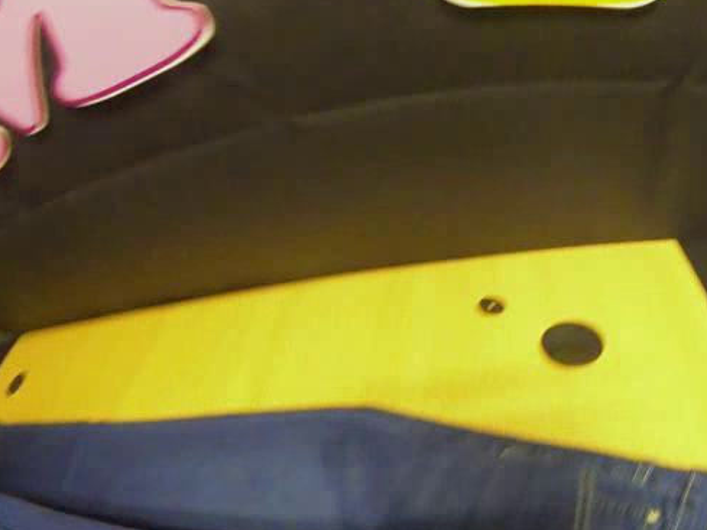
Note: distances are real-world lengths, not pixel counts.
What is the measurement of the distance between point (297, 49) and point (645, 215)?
1.227ft

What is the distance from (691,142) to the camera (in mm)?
334

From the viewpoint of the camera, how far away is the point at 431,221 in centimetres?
46.2

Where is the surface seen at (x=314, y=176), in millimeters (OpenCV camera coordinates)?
(-38, -94, 427)

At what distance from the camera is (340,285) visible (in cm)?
53.8

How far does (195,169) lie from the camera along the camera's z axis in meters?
0.426

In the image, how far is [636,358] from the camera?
33.0cm

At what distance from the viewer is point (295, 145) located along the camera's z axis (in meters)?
0.397

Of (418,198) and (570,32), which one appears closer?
(570,32)

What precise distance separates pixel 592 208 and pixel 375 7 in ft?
0.975

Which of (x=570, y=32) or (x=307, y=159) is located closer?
(x=570, y=32)

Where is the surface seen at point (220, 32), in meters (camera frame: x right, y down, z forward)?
(-0.113, -0.214, 0.317)

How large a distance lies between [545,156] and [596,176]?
5.8cm

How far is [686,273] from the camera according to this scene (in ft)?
1.264

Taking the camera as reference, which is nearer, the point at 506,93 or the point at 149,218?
the point at 506,93

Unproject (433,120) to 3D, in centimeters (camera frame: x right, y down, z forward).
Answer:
(6.0, -13.8, 36.6)

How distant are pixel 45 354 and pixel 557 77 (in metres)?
0.867

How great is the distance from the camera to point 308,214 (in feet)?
1.530

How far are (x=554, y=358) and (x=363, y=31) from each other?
0.341 m

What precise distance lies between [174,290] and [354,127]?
0.348 meters

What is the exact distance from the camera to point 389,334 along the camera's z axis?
44.5 cm
